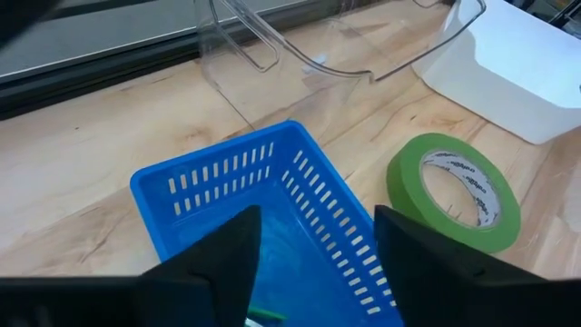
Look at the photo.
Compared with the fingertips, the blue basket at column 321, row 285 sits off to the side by 1.0 centimetres to the right.
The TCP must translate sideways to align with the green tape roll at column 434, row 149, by 12.5 centimetres to the right.
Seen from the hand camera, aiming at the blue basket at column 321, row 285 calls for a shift down.
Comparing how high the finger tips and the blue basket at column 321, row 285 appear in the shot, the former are higher.
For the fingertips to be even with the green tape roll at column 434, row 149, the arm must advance 17.4 centimetres.
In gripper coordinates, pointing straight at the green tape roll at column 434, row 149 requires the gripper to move down.
